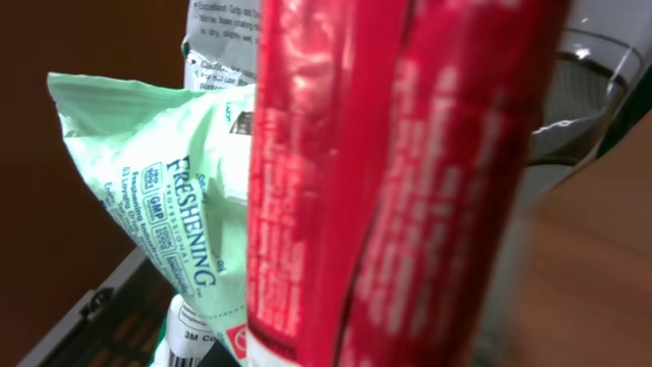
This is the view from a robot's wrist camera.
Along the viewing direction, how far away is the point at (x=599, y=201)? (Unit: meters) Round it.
0.51 meters

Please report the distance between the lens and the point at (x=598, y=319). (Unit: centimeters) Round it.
42 centimeters

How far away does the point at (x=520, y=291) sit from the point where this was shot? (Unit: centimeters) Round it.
45 centimeters

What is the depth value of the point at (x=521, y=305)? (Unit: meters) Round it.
0.44 meters

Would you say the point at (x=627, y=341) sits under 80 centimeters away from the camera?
yes

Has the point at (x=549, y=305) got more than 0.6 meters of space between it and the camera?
no

